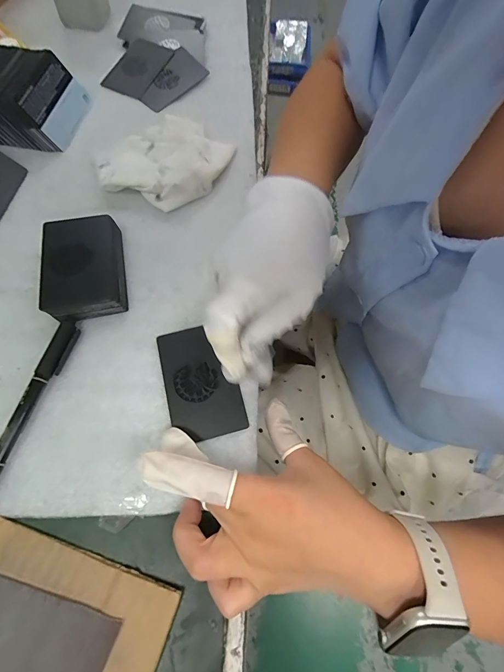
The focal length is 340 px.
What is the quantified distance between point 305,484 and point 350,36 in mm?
315

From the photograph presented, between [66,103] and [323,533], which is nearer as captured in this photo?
[323,533]

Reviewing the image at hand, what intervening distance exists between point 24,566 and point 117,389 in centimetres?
11.3

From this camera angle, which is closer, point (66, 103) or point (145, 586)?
point (145, 586)

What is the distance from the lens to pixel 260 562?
19.0cm

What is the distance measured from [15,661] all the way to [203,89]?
0.503 meters

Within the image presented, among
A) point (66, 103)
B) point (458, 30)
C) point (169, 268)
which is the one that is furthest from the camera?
point (66, 103)

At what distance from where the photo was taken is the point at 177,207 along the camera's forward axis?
31.9cm

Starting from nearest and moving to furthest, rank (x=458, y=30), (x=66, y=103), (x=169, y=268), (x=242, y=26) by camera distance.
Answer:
1. (x=458, y=30)
2. (x=169, y=268)
3. (x=66, y=103)
4. (x=242, y=26)

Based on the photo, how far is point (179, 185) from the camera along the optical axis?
0.303m

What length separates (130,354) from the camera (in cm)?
26.1

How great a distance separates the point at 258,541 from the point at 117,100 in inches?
17.93

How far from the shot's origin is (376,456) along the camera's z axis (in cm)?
36.9

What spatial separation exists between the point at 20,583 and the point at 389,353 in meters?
0.277

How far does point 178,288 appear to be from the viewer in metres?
0.286

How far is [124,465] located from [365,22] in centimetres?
35.0

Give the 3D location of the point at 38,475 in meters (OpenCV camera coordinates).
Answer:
(-0.140, 0.091, 0.222)

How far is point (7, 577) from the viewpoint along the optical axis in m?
0.195

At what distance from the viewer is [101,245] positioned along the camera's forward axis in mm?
282

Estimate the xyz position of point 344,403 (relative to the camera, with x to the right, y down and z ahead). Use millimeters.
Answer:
(104, 76, 381)

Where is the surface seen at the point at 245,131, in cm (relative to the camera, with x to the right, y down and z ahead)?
(-0.7, -22.2, 36.8)

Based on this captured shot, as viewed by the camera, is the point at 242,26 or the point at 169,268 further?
the point at 242,26

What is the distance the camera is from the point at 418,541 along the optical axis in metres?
0.196
